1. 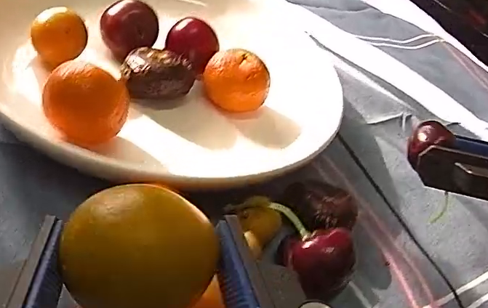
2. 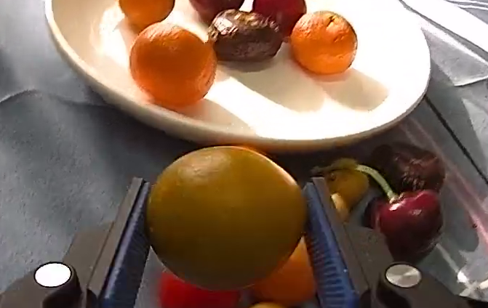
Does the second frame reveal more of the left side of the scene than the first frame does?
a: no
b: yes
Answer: b
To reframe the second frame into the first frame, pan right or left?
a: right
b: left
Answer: a
